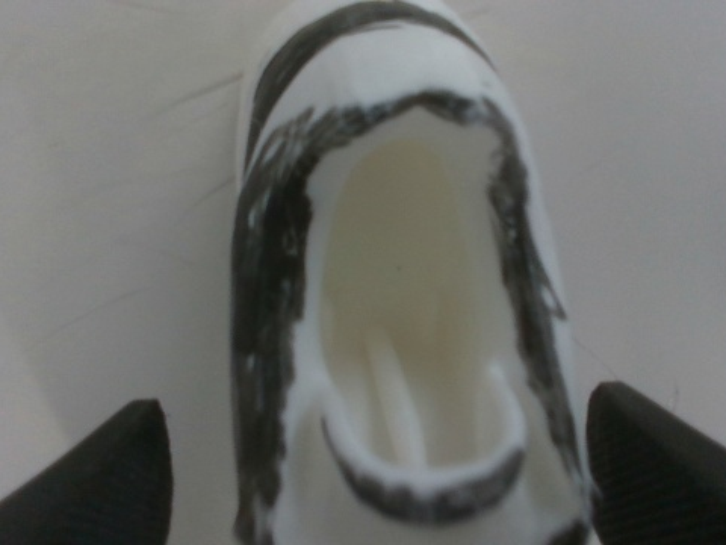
Please report the distance between the lens and the shoe @ 400,288. -> 12.9 centimetres
Give me the range from the camera to the surface at 56,183. -> 14.3 centimetres
Please compute the straight-line distance between the surface at 424,497 and the shoe @ 400,288. -> 3.8 centimetres
